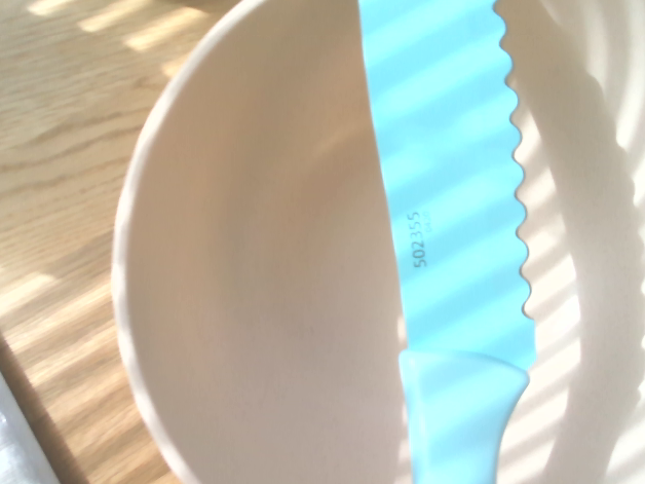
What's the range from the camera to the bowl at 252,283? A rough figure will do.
Approx. 24cm.
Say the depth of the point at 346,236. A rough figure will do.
Approx. 26cm.
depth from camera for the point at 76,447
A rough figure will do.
Approx. 26cm.
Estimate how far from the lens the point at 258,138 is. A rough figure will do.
Approx. 23cm.
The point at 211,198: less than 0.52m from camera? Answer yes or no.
Yes.
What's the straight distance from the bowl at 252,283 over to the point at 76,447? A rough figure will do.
Approx. 10cm.
